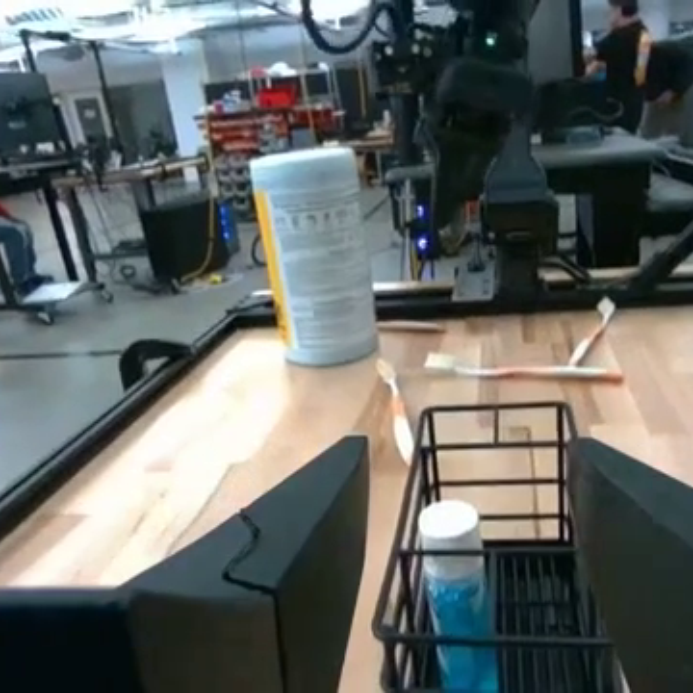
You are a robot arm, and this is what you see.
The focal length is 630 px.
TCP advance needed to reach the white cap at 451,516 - 4.4 inches
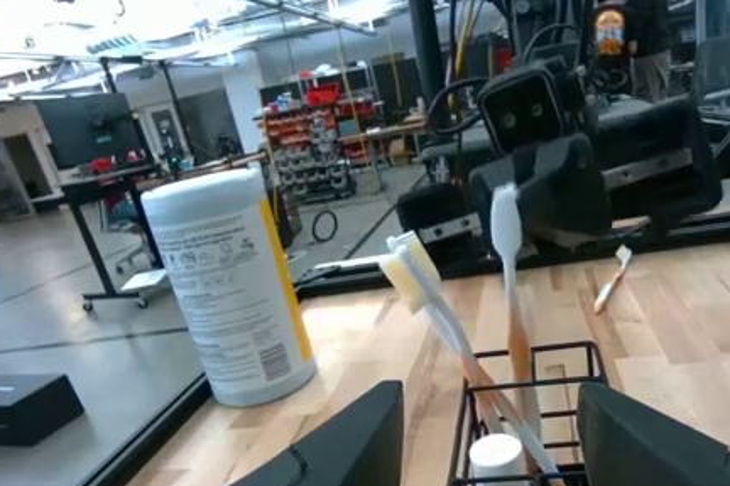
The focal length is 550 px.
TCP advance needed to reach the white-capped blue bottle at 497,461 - 4.0 inches
